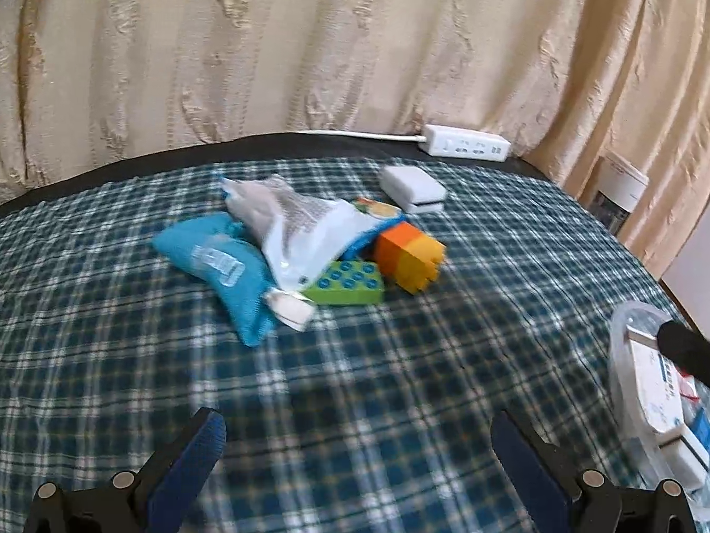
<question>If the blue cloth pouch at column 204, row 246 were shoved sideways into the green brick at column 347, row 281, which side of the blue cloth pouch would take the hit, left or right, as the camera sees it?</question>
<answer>right</answer>
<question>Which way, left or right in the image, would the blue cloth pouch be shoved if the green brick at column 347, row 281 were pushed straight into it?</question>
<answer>left</answer>
